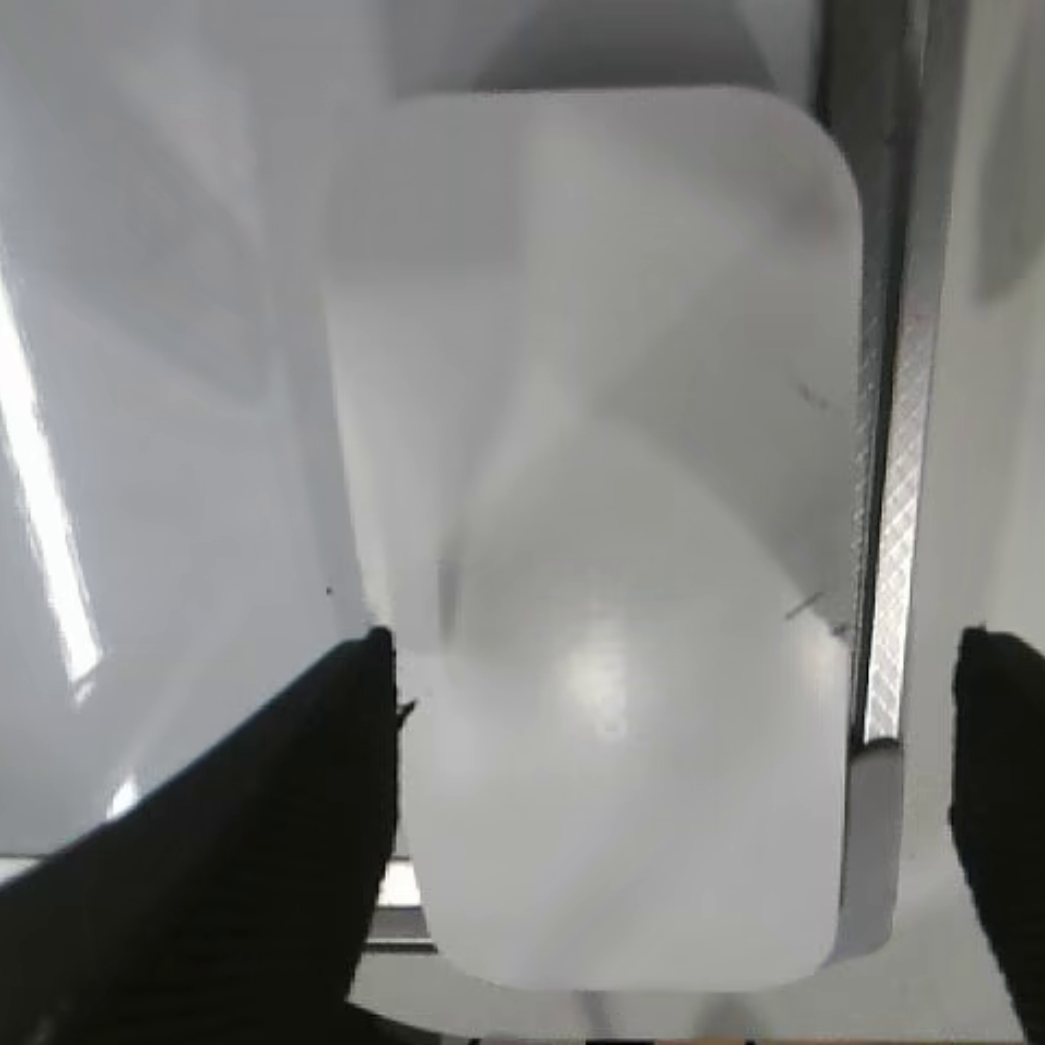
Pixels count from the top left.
Does the eraser at (599, 545) fit in 3 cm of space side to side?
A: No
B: Yes
-> A: No
